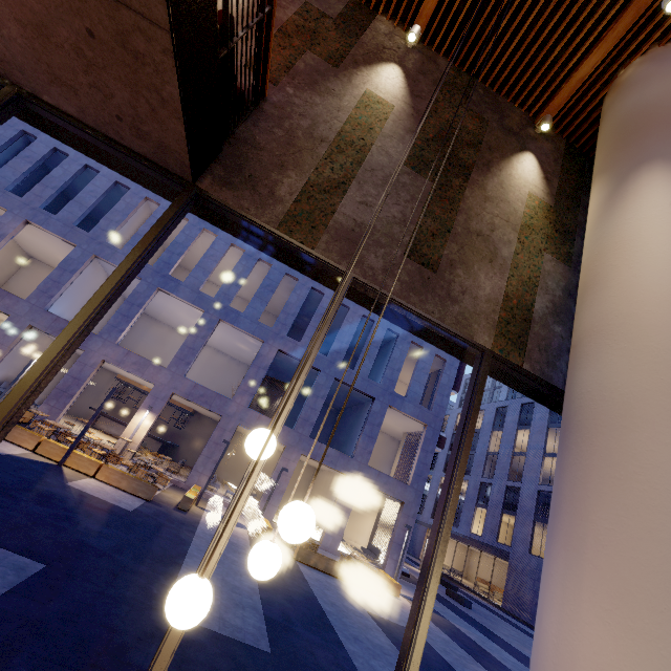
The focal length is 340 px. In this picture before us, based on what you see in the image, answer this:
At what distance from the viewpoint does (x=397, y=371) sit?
22844mm

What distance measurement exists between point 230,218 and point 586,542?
4.50m

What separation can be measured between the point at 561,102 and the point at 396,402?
60.4ft

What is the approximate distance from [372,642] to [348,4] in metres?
13.6

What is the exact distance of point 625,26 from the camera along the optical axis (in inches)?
195

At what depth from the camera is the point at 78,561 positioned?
594cm

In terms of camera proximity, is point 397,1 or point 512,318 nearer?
point 512,318

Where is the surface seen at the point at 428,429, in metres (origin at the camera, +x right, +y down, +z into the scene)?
(6.14, 6.21, 22.19)

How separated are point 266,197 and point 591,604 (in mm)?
4637

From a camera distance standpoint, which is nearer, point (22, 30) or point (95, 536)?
point (22, 30)

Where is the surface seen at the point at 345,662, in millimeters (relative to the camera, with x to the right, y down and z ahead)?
(202, 6616, 6797)

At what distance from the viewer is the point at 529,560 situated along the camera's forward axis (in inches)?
1145

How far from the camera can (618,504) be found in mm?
2520

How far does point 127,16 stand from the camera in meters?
2.39

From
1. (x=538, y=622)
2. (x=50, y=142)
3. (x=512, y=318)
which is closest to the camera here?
(x=538, y=622)

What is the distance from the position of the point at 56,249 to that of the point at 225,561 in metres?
22.5

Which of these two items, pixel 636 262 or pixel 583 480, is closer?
pixel 583 480

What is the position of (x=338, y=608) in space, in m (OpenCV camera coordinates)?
(0.08, 8.01, 9.84)

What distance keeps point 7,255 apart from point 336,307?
102 ft

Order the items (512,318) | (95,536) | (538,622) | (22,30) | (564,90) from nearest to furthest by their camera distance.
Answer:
(538,622) < (22,30) < (512,318) < (564,90) < (95,536)

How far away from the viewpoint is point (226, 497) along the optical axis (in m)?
19.1

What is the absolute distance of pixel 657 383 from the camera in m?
2.79

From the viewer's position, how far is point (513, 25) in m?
5.33
